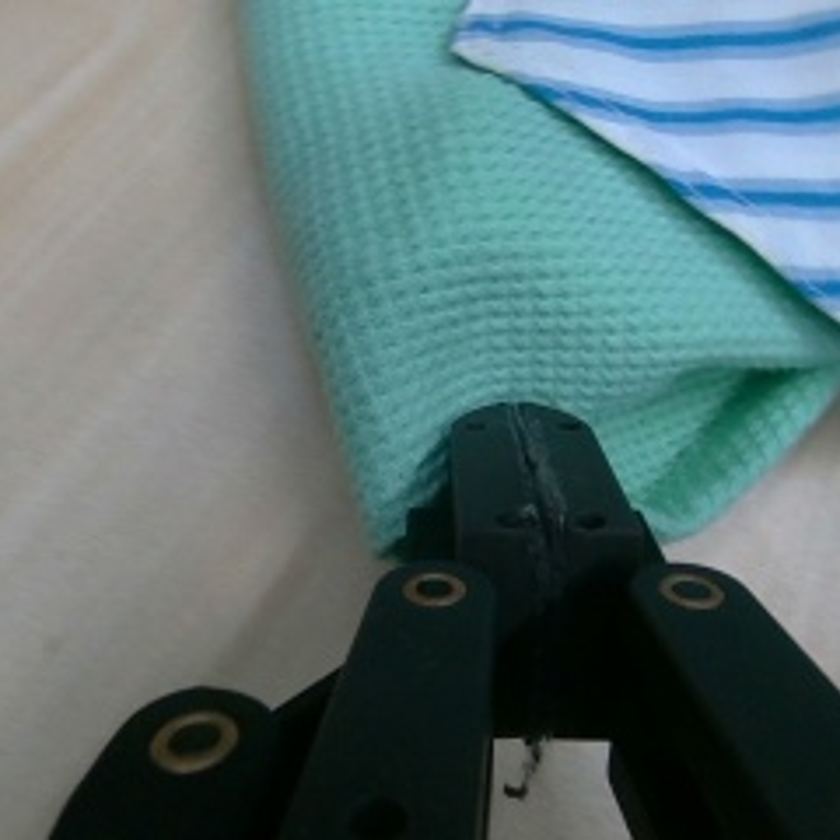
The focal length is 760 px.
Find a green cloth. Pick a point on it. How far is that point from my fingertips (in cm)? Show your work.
Where the fingertips would meet: pixel (512, 470), depth ~ 11.4 cm
Green cloth: pixel (516, 274), depth ~ 9.2 cm
Ahead = object depth - fingertip depth = 9.2 - 11.4 = -2.2 cm
Right of the fingertips ~ -0.1 cm
Down from the fingertips ~ -2.5 cm
Straight-line distance = sqrt(ahead**2 + right**2 + down**2) = sqrt((-2.2)**2 + (-0.1)**2 + (-2.5)**2) = 3.3 cm
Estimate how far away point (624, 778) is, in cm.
7.4
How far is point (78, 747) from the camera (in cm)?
9.8
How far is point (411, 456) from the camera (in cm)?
9.1
